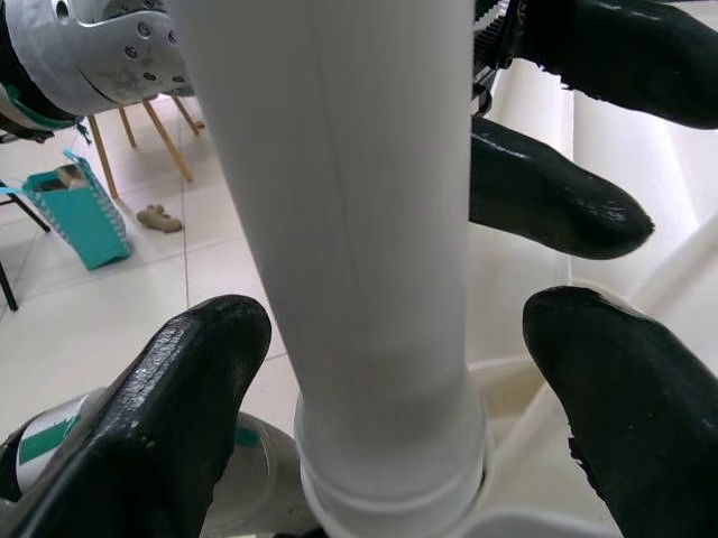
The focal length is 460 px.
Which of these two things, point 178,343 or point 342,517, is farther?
point 342,517

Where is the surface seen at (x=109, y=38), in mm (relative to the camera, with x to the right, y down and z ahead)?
(-96, -86, 174)

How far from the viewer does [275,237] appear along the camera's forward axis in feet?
0.24

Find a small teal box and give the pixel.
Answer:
(70, 213)

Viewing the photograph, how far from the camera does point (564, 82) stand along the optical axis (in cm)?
14.1

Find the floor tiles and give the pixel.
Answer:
[67, 324]

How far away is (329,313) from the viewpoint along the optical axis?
0.08 m

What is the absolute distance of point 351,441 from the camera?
100 mm

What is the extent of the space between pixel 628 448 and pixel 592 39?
114mm

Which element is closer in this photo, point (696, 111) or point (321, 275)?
point (321, 275)

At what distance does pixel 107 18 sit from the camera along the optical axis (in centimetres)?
16.9

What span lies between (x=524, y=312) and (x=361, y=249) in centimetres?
4.2

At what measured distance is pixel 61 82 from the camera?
0.19 m

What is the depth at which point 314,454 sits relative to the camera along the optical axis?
110mm

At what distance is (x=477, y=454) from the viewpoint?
115 mm

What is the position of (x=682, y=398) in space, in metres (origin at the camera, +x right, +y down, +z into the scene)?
(0.043, 0.018, 0.060)
